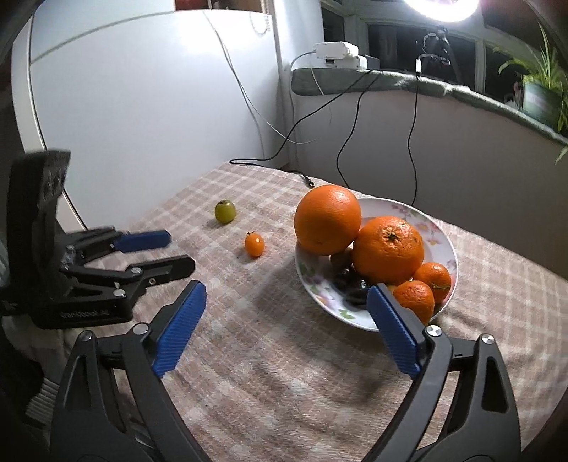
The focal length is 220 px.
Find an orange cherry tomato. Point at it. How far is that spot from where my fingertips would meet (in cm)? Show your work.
Where the fingertips would meet: at (287, 284), depth ≈ 12.9 cm
Orange cherry tomato: at (253, 242), depth ≈ 26.2 cm
Forward = object depth - fingertip depth = 26.2 - 12.9 = 13.3 cm
Right of the fingertips ≈ -4.0 cm
Down from the fingertips ≈ -1.4 cm
Straight-line distance = √(forward² + right² + down²) = √(13.3² + (-4.0)² + (-1.4)²) = 14.0 cm
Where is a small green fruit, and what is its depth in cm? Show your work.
Position in the image: (225, 212)
Edges: (221, 201), (229, 222)
Apparent size = √((229 - 221)² + (222 - 201)²) = 22 px
Actual size ≈ 3.4 cm
Depth = focal length × actual size / apparent size = 220 × 3.4 / 22 = 34.0 cm
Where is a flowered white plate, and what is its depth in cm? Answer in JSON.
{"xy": [314, 268], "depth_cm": 21.4}
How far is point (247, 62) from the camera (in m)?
0.454
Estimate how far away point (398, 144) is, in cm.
48.3
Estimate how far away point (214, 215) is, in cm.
34.2
